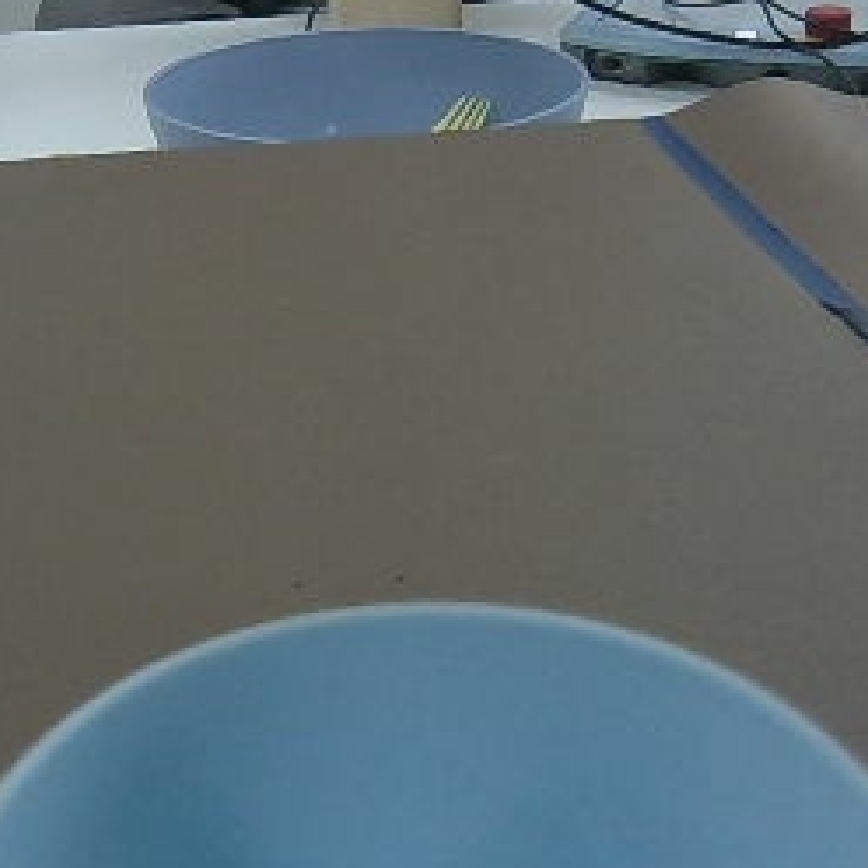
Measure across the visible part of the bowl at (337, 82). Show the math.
Actual size ≈ 19.8 cm
Edge pixels: (145, 97), (577, 65)
Size in pixels = √((577 − 145)² + (97 − 65)²) = 433 px
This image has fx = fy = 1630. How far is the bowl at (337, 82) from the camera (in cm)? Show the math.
Distance = focal length × actual size / size in pixels = 1630 × 19.8 / 433 = 74.5 cm
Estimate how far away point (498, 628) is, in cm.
17.9
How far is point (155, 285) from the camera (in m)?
0.499
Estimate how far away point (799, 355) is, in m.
0.435
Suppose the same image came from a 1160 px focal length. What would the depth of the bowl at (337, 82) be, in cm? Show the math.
Distance = focal length × actual size / size in pixels = 1160 × 19.8 / 433 = 53.0 cm
